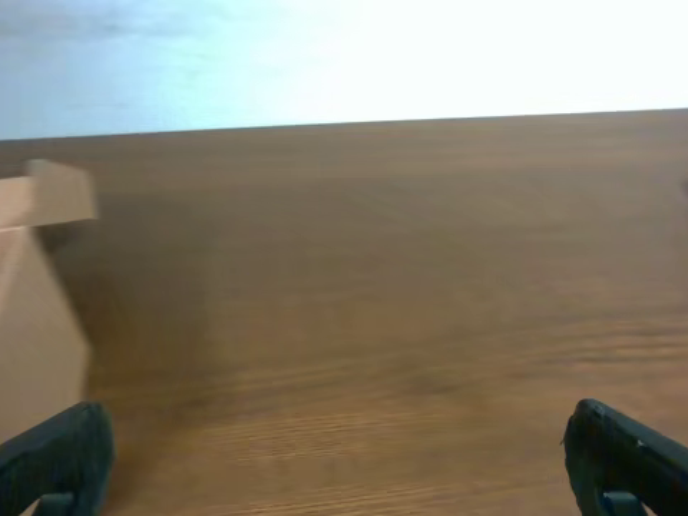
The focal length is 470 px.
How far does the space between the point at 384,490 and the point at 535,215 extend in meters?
0.305

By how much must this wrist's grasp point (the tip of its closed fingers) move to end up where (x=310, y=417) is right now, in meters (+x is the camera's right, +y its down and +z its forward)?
(-0.019, 0.060, 0.179)

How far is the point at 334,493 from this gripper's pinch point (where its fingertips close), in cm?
17.0

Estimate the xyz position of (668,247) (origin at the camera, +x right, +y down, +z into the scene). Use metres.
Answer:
(0.286, -0.009, 0.407)

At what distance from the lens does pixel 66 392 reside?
26.4cm

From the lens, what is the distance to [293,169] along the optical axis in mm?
508

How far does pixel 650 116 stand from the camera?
633mm

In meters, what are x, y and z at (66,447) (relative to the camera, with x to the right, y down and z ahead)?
(-0.049, 0.033, 0.080)

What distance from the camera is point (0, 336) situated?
0.656 feet

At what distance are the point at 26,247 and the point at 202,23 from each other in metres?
0.384

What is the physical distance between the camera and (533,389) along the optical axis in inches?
11.46

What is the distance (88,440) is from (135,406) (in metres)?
0.214

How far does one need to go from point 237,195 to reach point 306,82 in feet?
0.658

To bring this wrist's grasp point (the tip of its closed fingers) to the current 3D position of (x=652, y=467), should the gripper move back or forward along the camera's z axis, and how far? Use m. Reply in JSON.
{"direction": "back", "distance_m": 0.025}

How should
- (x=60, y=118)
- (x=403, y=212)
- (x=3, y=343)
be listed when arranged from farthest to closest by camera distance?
(x=60, y=118) → (x=403, y=212) → (x=3, y=343)

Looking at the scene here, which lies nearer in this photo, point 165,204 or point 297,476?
point 297,476

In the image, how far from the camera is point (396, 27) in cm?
55.1

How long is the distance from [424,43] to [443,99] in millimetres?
77

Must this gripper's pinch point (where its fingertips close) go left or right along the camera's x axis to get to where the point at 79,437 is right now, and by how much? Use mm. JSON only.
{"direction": "left", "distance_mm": 48}

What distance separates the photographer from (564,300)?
354 millimetres

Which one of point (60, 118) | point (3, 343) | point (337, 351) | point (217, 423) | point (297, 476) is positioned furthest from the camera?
point (60, 118)

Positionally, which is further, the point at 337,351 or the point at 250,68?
the point at 250,68

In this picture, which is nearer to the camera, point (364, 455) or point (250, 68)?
point (364, 455)

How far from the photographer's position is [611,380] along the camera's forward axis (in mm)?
297

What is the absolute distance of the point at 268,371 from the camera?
0.300m

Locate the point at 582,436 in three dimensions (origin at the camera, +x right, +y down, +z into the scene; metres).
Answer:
(0.047, 0.035, 0.090)

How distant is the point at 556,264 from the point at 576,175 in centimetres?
16.9
